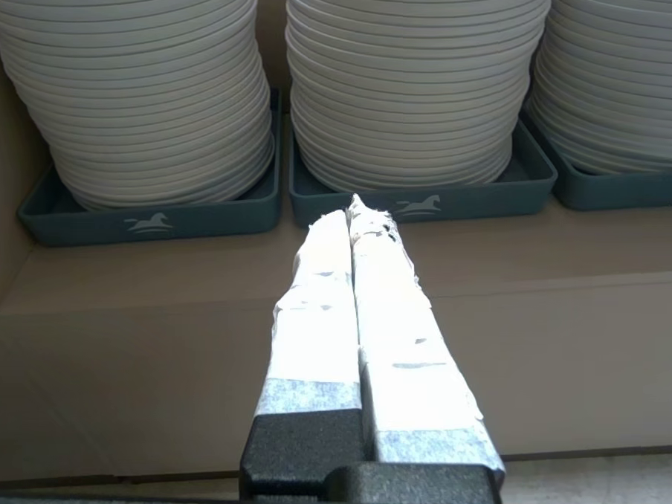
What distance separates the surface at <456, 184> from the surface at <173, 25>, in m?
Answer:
About 0.285 meters
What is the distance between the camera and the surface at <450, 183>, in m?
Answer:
About 0.460 meters
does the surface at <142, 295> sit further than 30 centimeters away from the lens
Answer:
Yes
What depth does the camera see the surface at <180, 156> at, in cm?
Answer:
About 42.8 centimeters
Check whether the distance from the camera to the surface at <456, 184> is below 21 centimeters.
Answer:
No
